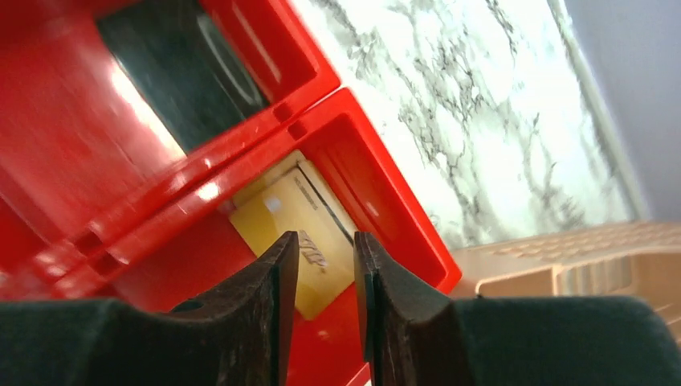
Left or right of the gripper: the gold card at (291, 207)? Left.
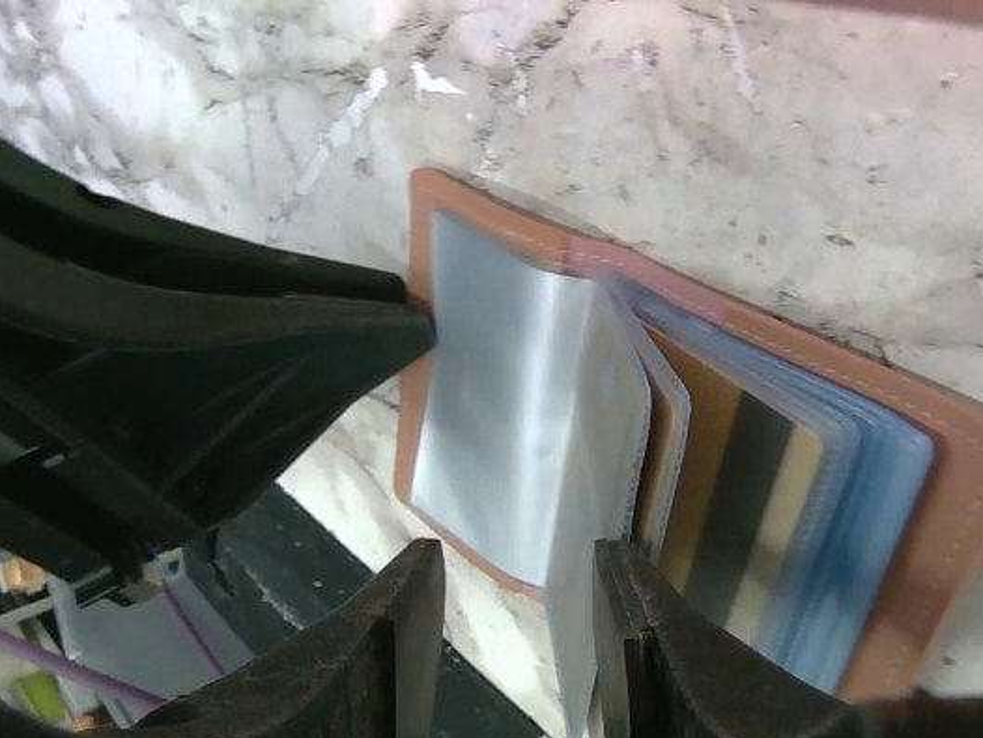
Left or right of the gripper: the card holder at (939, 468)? Right.
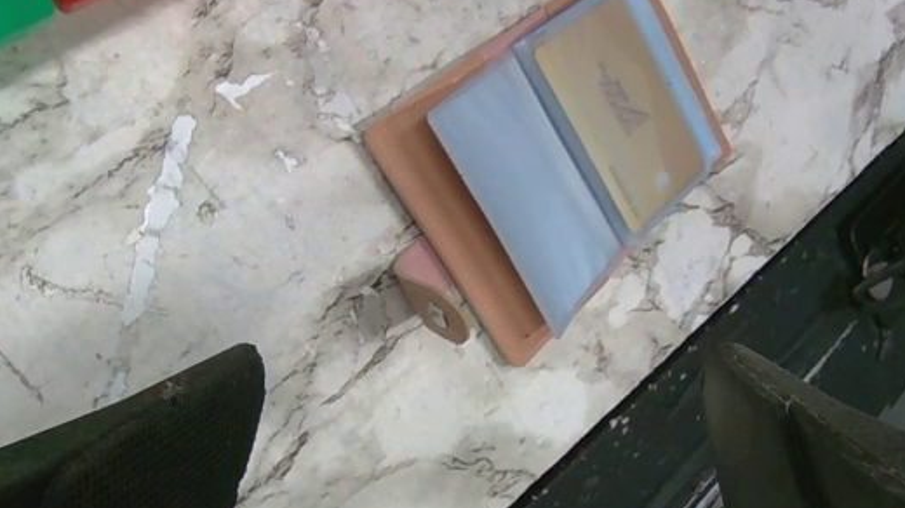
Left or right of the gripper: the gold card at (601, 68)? Right.
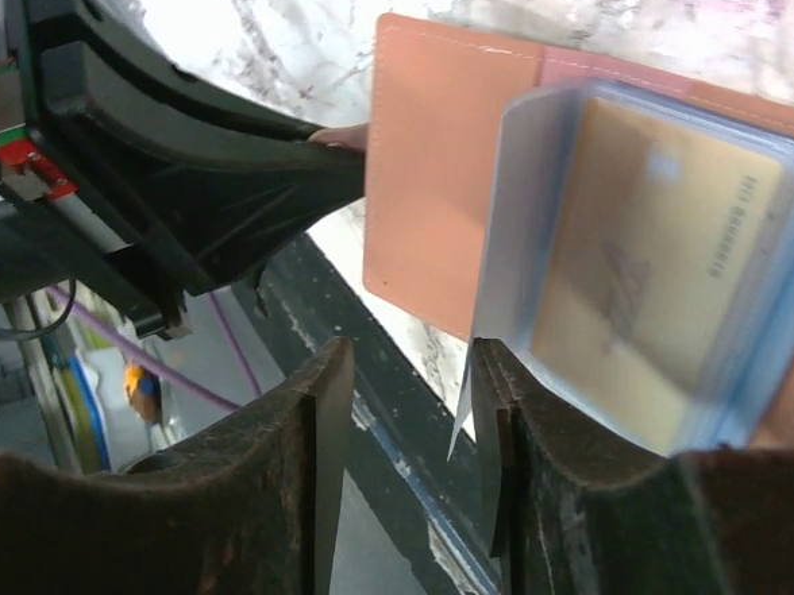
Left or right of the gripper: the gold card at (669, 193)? Right.
